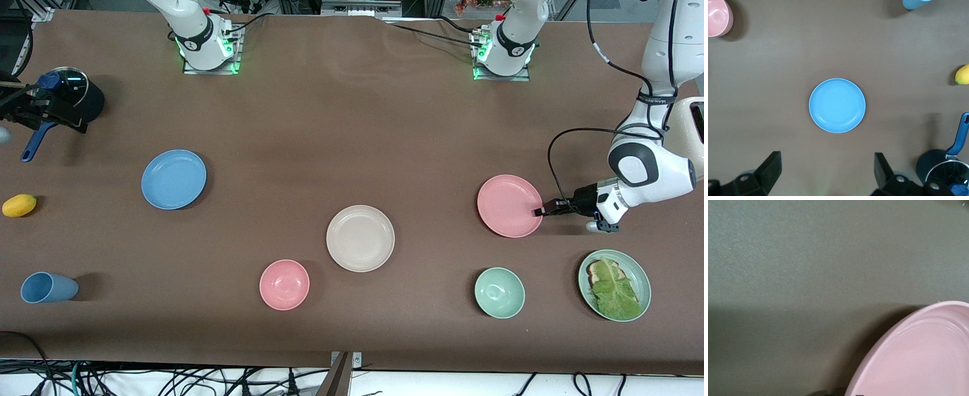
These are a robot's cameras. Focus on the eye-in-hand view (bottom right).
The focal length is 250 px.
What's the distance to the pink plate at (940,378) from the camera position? 20.5 cm
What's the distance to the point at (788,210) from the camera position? 14.7 cm
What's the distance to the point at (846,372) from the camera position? 16.9 cm
